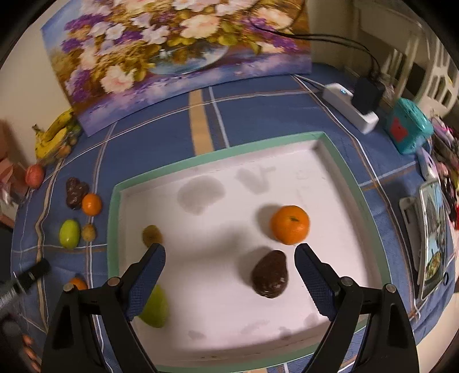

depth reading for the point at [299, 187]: 19.7 centimeters
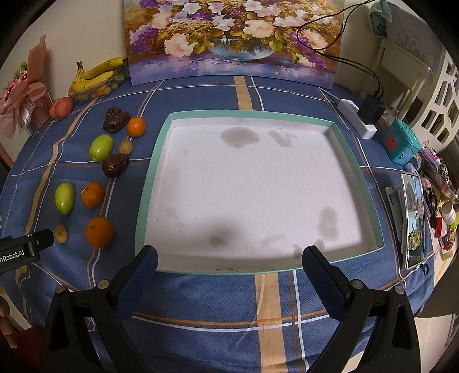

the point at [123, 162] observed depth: 21.7 centimeters
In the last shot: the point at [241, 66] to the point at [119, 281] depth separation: 29.8 centimeters
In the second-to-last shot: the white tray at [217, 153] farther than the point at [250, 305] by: 5.3 centimeters
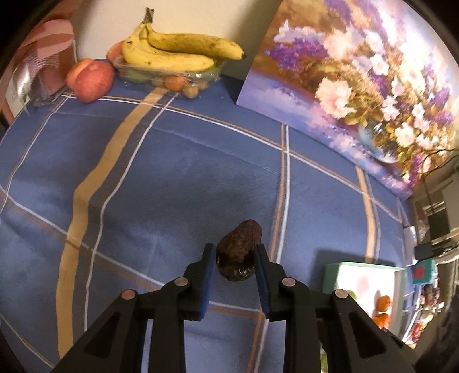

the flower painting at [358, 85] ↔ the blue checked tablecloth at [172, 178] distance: 32.5 centimeters
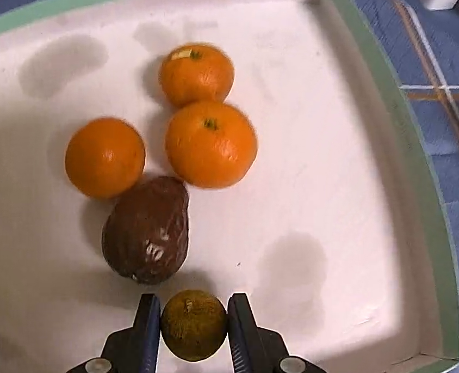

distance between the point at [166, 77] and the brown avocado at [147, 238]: 7.6 centimeters
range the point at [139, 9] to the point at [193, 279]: 16.4 centimeters
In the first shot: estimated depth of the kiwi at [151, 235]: 17.3 centimeters
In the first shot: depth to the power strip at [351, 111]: 22.5 centimeters
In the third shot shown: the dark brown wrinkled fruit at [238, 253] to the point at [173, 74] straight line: 26.3 centimeters
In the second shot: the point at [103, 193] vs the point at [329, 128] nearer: The point at [103, 193]
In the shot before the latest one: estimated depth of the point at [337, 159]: 29.9 centimeters
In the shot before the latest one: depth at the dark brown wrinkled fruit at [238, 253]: 11.7 centimeters
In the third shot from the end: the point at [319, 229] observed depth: 19.5 centimeters
